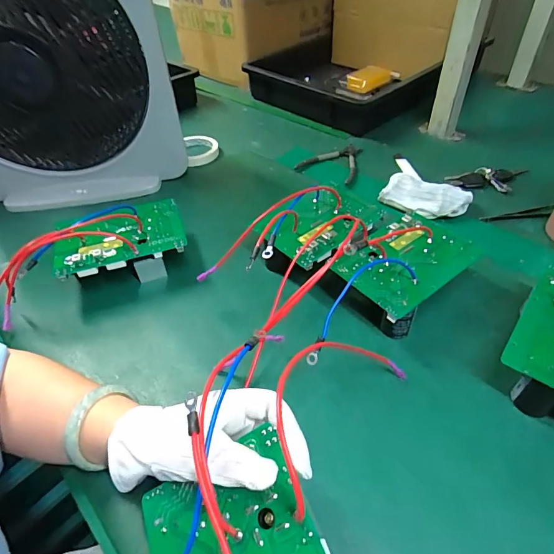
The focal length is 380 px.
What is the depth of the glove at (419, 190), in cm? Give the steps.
Opposite edges: (390, 177), (465, 213)
Physical span across the view ≈ 13.0 cm
Apparent span = √((465 − 390)² + (213 − 177)²) = 83 px
Depth = focal length × physical span / apparent span = 380 × 13.0 / 83 = 59.5 cm
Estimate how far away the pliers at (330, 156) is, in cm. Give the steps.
Opposite edges: (295, 165), (353, 183)
Physical span across the view ≈ 11.3 cm
Apparent span = √((353 − 295)² + (183 − 165)²) = 61 px
Depth = focal length × physical span / apparent span = 380 × 11.3 / 61 = 70.4 cm
